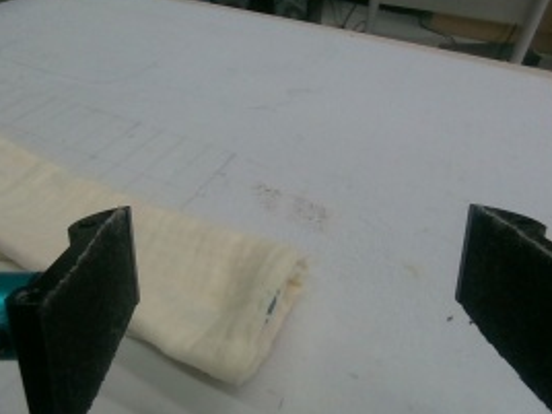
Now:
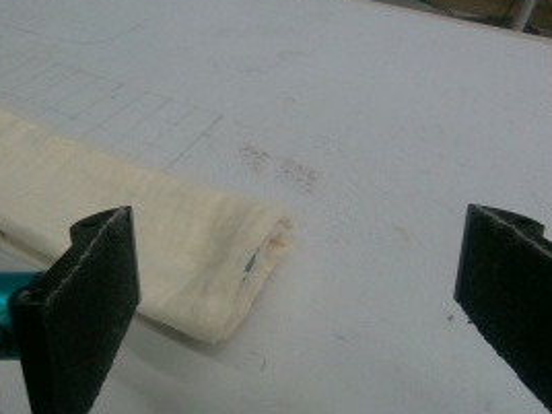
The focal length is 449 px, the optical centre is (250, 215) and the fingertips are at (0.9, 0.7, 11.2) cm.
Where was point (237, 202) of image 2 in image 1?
[256, 243]
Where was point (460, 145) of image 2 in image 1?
[466, 181]
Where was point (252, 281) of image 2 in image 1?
[273, 322]
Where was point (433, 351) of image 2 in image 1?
[445, 389]
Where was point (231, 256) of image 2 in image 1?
[253, 298]
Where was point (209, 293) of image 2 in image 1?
[233, 336]
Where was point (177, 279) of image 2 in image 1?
[203, 321]
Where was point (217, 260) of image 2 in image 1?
[239, 302]
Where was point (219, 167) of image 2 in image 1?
[234, 206]
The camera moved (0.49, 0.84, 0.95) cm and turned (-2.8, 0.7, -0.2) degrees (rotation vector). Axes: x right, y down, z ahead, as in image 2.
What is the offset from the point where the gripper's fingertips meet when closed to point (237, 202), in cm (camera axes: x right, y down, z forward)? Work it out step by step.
In image 1: (256, 243)
Lens distortion: small
With the camera's turn undone = (256, 243) rotated by (2.8, -0.7, 0.2) degrees = (250, 221)
Parallax in y = 221 − 202 = 19 px
Pixels from centre = 221 − 215 = 6 px
Depth = (focal length × move down − pixels from centre × move ahead) / parallax = (449 × 0.84 − 6 × 0.95) / 19 = (377.16 − 5.7) / 19 = 371.46 / 19 = 19.6 cm
Right of the camera = (x − centre x) × depth / focal length = (237 − 250) × 19.6 / 449 = -0.6 cm
Down from the camera = (y − centre y) × depth / focal length = (202 − 215) × 19.6 / 449 = -0.6 cm
Offset = (right, down, depth) − fingertips = (-0.6, -0.6, 19.6) − (0.9, 0.7, 11.2) = (-1.5, -1.3, 8.4) cm
Between the fingers? no
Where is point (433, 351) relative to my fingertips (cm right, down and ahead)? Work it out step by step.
In image 1: (445, 389)
Lens distortion: small
With the camera's turn undone = (445, 389) rotated by (2.8, -0.7, 0.2) degrees = (435, 364)
Parallax in y = 364 − 351 = 13 px
Pixels from centre = 364 − 215 = 149 px
Depth = (focal length × move down − pixels from centre × move ahead) / parallax = (449 × 0.84 − 149 × 0.95) / 13 = (377.16 − 141.55) / 13 = 235.61 / 13 = 18.1 cm
Right of the camera = (x − centre x) × depth / focal length = (433 − 250) × 18.1 / 449 = 7.4 cm
Down from the camera = (y − centre y) × depth / focal length = (351 − 215) × 18.1 / 449 = 5.5 cm
Offset = (right, down, depth) − fingertips = (7.4, 5.5, 18.1) − (0.9, 0.7, 11.2) = (6.5, 4.8, 6.9) cm
Between the fingers? no
